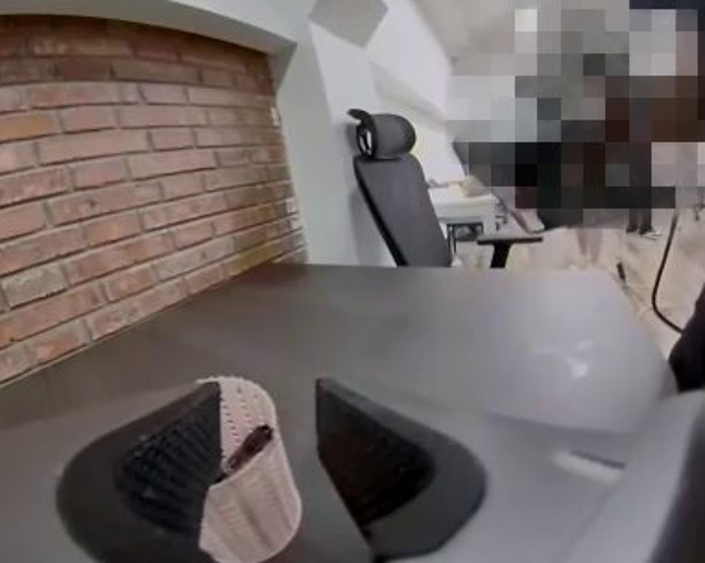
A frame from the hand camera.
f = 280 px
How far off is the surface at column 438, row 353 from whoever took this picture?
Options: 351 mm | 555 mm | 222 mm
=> 351 mm
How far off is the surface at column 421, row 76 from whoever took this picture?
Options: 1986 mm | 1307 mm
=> 1986 mm
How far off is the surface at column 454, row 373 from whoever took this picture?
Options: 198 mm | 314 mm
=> 314 mm
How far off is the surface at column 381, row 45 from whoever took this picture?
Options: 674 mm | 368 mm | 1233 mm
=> 1233 mm
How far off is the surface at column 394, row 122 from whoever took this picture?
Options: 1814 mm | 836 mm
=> 836 mm
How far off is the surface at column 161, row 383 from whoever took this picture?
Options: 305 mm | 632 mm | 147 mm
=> 305 mm
